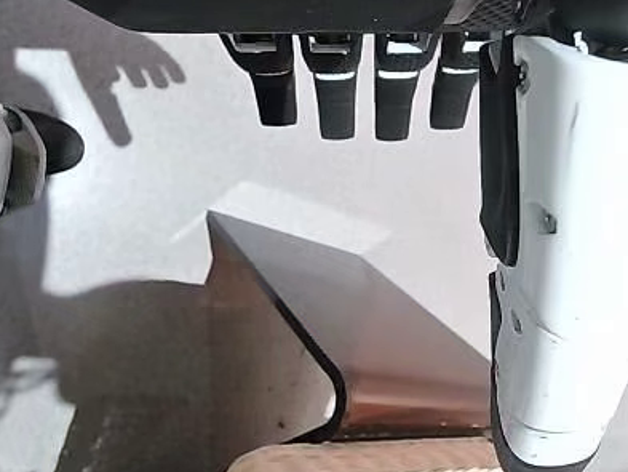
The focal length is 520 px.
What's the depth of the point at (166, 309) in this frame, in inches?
~25.2 inches

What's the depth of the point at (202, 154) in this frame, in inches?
~24.5 inches

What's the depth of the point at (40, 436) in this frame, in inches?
~23.4 inches

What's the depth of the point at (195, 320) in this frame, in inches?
~26.0 inches

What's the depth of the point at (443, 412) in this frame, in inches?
~16.7 inches

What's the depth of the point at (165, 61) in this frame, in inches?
~22.7 inches

